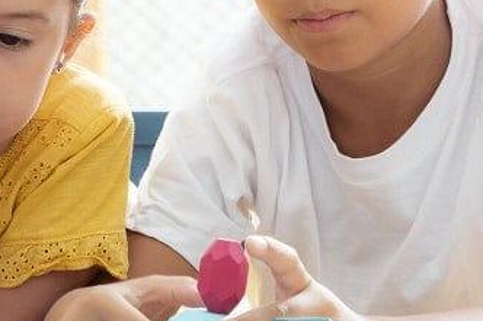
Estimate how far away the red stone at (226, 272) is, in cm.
103.7
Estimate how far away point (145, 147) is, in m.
1.548
